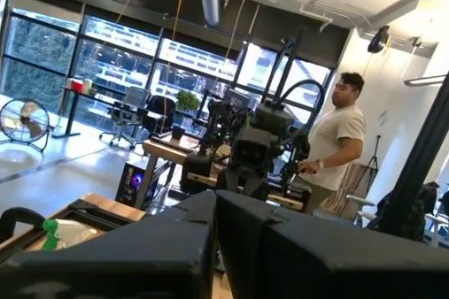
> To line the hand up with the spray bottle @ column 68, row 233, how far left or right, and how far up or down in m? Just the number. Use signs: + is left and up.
[0.183, -0.188]
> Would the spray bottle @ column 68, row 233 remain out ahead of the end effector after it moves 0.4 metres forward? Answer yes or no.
no
